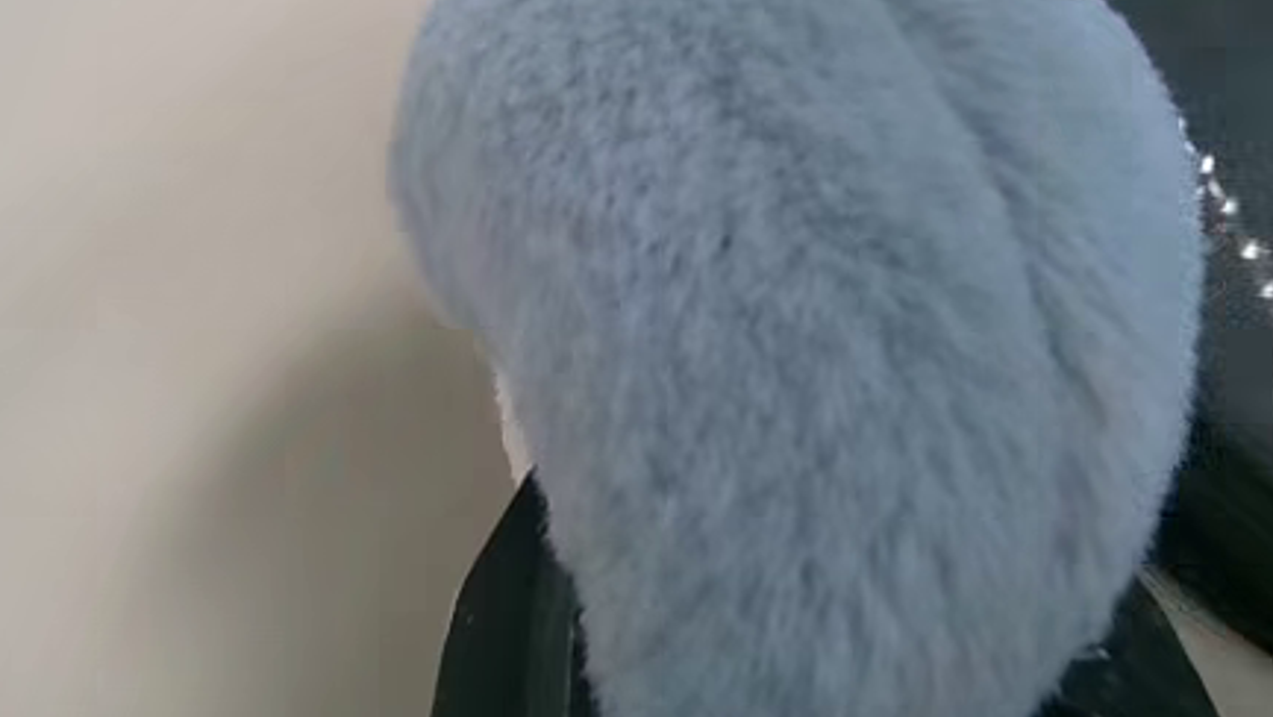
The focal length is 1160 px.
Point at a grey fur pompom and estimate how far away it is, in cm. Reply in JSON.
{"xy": [827, 339], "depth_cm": 5.8}
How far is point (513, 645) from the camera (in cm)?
6.4
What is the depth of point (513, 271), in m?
0.066
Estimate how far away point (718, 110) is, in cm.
6.2
